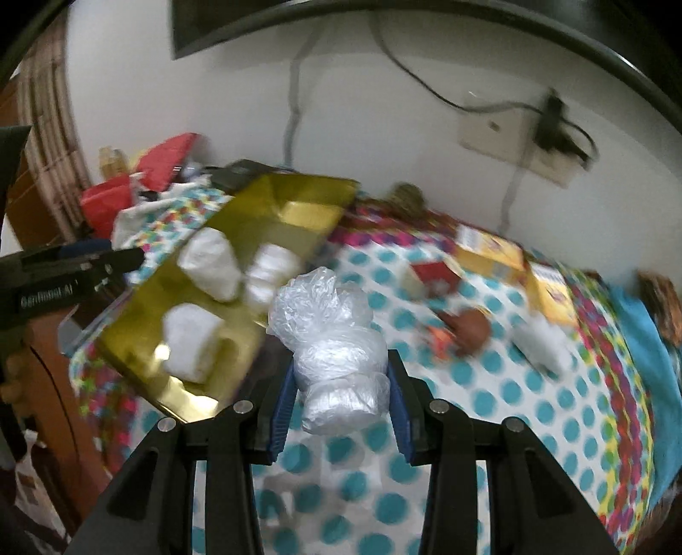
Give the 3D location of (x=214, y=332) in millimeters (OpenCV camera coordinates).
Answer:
(-102, 34, 192)

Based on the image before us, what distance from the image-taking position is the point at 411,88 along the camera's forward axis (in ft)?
0.895

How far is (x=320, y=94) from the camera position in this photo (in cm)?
33.7

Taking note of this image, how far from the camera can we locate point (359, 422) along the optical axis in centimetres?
8.2

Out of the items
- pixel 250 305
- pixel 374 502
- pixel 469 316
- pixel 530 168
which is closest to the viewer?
pixel 374 502

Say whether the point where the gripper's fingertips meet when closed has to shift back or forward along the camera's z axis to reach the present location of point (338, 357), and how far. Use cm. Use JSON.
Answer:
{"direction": "back", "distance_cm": 3.2}

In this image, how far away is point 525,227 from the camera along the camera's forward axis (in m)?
0.319

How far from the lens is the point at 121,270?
133 mm

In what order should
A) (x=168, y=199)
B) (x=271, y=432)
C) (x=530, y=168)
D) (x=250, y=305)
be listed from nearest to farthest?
(x=271, y=432) → (x=250, y=305) → (x=530, y=168) → (x=168, y=199)

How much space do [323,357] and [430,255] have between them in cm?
24.7

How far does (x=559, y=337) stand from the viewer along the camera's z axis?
0.174 metres

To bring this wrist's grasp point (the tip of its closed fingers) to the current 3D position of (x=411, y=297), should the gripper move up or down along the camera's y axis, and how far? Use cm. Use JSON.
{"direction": "up", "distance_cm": 2.9}

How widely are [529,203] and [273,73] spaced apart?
1.540 feet

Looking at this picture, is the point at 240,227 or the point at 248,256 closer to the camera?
the point at 248,256

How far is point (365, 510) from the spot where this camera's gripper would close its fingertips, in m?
0.114

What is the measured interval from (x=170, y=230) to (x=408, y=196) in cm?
37.1

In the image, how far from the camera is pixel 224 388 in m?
0.192

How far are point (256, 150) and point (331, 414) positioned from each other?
544 mm

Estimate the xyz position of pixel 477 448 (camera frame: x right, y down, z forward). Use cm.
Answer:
(4.2, 4.9, 6.2)

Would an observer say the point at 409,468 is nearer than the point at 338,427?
No

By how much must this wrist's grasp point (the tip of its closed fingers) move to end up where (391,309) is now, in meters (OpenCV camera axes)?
(0.048, -0.018, 0.122)

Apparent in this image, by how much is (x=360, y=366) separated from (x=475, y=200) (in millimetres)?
352

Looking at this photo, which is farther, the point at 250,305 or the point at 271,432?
the point at 250,305

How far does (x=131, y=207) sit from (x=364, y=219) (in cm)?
43.9

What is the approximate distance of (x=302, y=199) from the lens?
37.9 centimetres

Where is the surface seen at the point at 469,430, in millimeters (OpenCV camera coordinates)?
(38, 41, 62)

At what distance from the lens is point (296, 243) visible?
31.9cm
